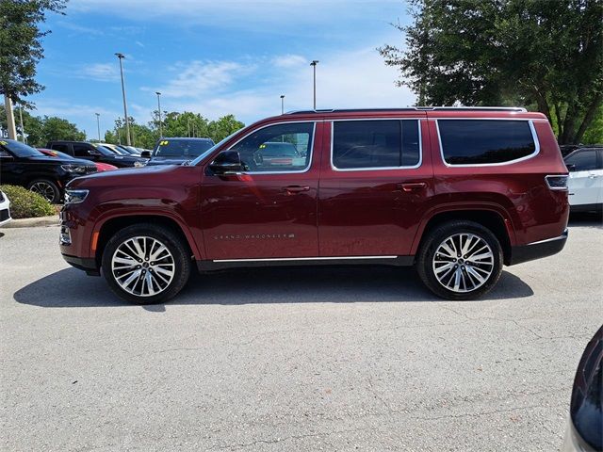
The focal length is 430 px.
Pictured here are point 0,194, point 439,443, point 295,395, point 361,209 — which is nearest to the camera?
point 439,443

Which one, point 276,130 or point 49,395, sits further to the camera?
point 276,130

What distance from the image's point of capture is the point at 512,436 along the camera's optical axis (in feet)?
7.89

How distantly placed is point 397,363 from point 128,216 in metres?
2.95

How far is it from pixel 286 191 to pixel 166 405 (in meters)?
2.28

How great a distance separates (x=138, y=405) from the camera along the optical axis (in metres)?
2.74

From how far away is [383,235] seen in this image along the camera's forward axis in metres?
4.44

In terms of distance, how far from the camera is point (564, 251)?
21.7ft

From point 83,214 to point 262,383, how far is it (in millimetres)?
2645

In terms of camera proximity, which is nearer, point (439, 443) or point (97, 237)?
point (439, 443)

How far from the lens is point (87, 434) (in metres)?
2.48

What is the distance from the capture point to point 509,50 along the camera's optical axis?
12.0 metres

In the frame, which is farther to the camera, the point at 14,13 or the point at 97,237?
the point at 14,13

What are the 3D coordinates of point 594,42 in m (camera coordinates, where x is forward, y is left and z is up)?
(11.98, -8.13, 5.08)

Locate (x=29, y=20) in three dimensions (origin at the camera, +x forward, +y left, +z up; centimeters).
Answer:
(1182, 744, 563)

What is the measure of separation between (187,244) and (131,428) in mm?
2242

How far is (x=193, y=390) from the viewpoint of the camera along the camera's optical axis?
2.91 meters

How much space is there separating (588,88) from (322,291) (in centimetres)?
1211

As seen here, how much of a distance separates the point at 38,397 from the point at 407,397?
2421mm

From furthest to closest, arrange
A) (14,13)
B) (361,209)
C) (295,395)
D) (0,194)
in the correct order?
(14,13) → (0,194) → (361,209) → (295,395)

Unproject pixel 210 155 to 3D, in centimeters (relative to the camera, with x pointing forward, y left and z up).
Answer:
(440, 93, 71)

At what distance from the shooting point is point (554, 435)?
7.92 ft

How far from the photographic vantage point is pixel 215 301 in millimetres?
4535
